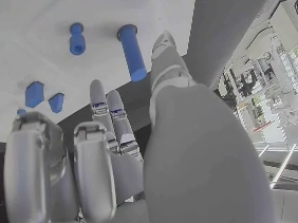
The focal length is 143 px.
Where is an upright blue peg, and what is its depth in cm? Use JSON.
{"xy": [130, 51], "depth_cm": 12.6}
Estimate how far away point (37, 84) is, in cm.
12.7
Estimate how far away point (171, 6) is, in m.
0.141
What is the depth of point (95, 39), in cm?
12.9
